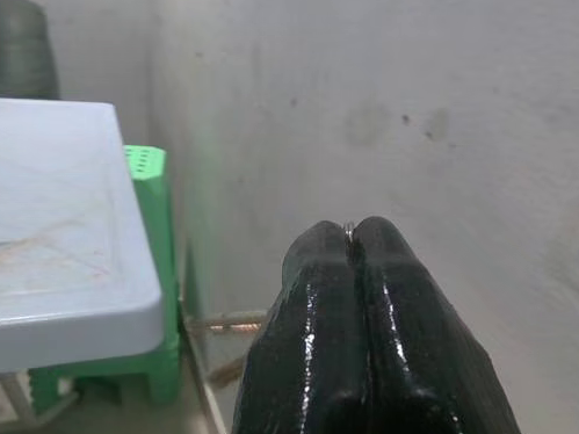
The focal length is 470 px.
Between the surface at (205, 203) and the surface at (330, 331), what's the distance, in millimetres? No need to be exact.

1014 mm

Estimate the distance from the camera to the surface at (127, 335). Answer in millimetres. No need to be exact.

373 mm

What is the depth value of the surface at (570, 157), in millimetres? No need to be exact.

250 mm

